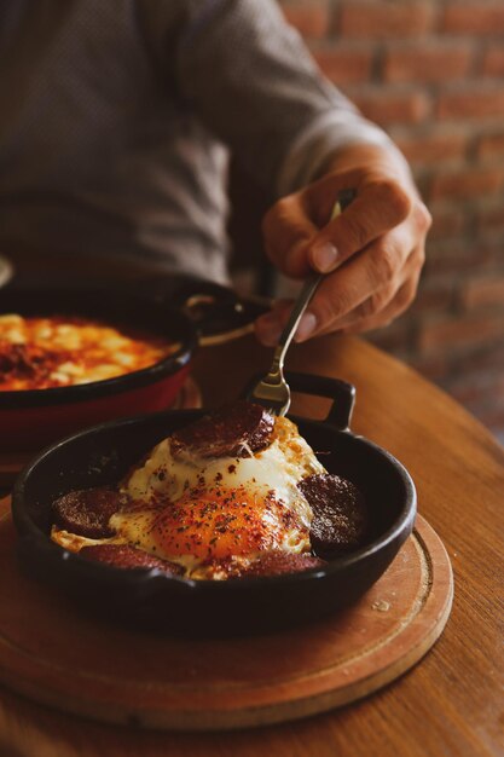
In person, which is bigger, the sliced sausage at (226, 432) or the fried egg?

The fried egg.

What depth would a depth sensor at the camera report for the black pan at (208, 595)?

~48.7 centimetres.

